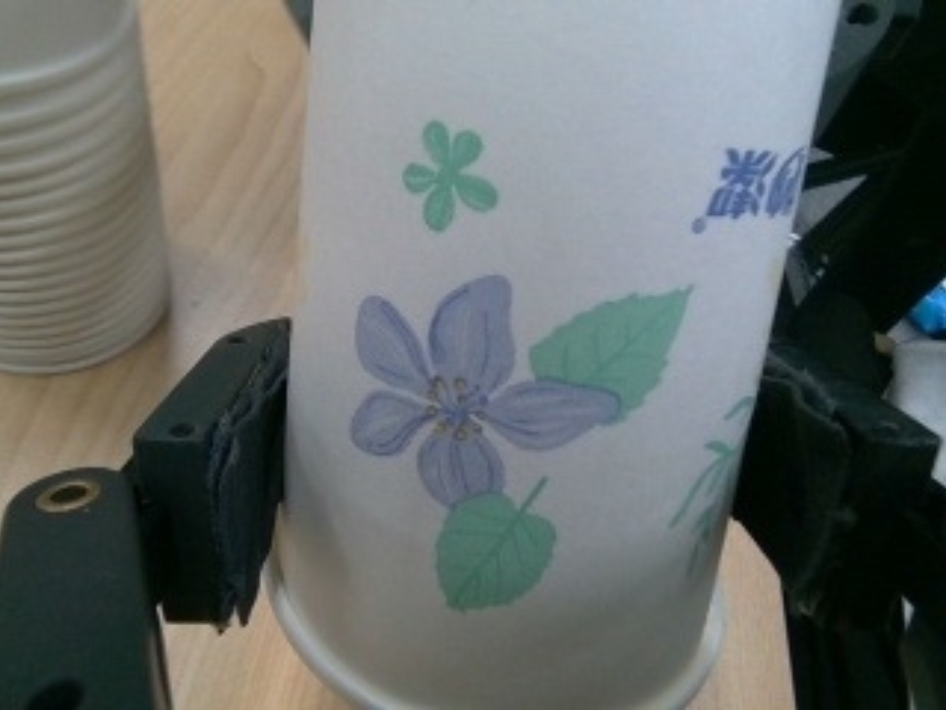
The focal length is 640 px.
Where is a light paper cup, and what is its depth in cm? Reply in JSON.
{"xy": [554, 143], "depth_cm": 5.7}
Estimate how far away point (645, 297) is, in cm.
6.2
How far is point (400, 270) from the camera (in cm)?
6.5
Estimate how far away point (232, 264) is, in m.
0.235
